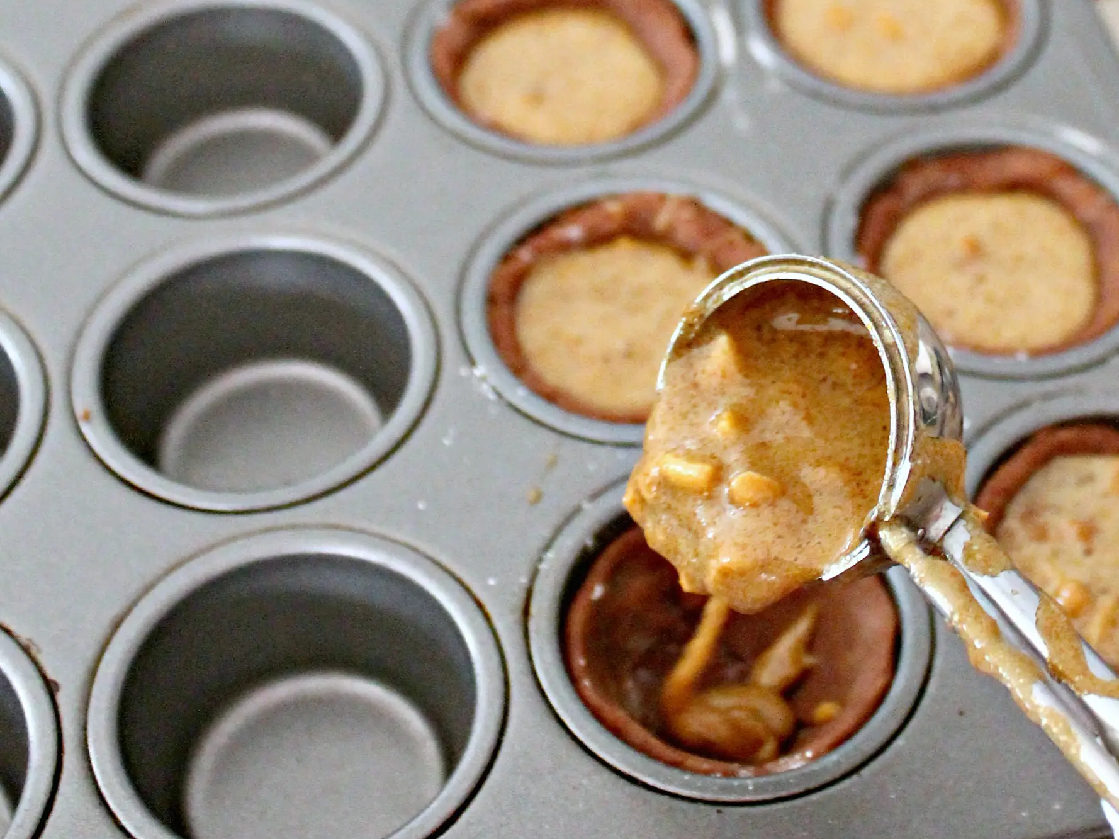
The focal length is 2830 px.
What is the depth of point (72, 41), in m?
0.446
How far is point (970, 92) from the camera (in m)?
0.439
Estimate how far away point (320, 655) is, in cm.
40.0
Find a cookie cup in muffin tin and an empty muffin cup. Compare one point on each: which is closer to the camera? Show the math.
Cookie cup in muffin tin: at (659, 772), depth ≈ 35.7 cm
Empty muffin cup: at (294, 711), depth ≈ 40.5 cm
Depths: 35.7 < 40.5
Closer to the camera: cookie cup in muffin tin
